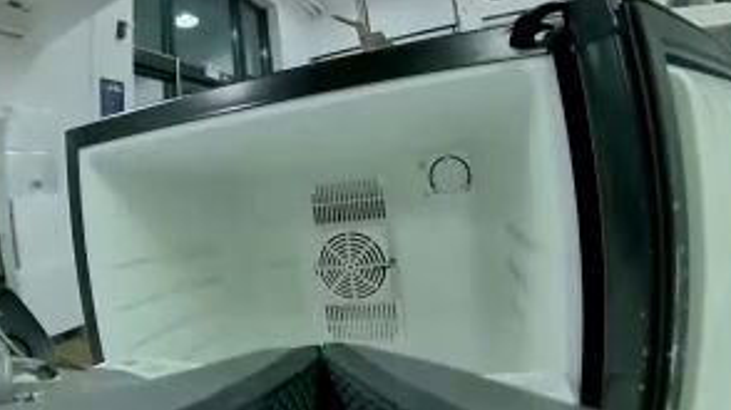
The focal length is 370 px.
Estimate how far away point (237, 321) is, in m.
0.525
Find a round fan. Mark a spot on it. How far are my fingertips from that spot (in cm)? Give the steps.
Where the fingertips would meet: pixel (304, 344), depth ≈ 10.7 cm
Round fan: pixel (356, 264), depth ≈ 47.9 cm
Forward = object depth - fingertip depth = 47.9 - 10.7 = 37.2 cm
Right of the fingertips ≈ 4.5 cm
Down from the fingertips ≈ 7.3 cm
Straight-line distance = sqrt(forward^2 + right^2 + down^2) = sqrt(37.2^2 + 4.5^2 + 7.3^2) = 38.2 cm
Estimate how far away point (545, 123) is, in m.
0.217
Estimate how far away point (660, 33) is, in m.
0.158
